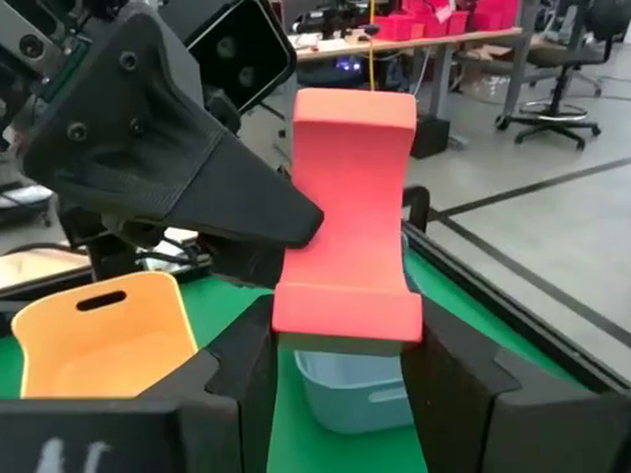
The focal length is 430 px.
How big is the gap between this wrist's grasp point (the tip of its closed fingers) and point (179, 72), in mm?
80

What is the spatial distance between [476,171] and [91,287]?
2.652 metres

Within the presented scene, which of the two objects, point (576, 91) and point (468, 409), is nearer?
point (468, 409)

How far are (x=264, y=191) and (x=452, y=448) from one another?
0.236 feet

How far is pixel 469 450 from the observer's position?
0.067m

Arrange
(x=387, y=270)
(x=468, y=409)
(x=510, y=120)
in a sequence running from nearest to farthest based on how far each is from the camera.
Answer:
1. (x=468, y=409)
2. (x=387, y=270)
3. (x=510, y=120)

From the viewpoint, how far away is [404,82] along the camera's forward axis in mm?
3459

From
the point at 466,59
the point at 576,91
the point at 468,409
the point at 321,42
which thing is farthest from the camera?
the point at 576,91

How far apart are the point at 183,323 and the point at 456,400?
340 mm

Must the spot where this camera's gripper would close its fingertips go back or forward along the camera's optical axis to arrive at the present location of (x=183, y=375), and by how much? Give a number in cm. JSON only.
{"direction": "back", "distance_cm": 4.6}

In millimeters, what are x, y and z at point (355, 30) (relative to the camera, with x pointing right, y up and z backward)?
(229, 1196, -2474)

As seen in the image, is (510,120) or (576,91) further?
(576,91)

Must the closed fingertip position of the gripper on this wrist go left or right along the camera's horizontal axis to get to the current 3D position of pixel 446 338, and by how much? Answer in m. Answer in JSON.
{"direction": "right", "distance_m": 0.020}

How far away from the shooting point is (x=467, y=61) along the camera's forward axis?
11.868ft

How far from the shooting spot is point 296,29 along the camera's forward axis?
239.0cm

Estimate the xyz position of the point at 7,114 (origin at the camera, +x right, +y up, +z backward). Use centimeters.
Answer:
(-8.9, 3.5, -11.6)

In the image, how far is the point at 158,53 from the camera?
4.60 inches

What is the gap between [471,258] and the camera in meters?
1.943

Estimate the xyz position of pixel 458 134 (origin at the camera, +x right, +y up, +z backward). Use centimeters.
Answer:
(106.7, 76.8, -325.9)

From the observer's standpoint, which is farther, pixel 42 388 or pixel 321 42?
pixel 321 42

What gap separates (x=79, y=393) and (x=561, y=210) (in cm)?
245.7

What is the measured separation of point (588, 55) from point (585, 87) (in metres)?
1.237

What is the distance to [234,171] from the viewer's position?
114mm

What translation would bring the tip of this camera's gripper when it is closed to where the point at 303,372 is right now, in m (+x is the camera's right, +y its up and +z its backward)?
(-0.013, -0.081, -0.200)

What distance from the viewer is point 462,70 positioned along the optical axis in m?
3.919

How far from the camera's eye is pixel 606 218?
2.230 m
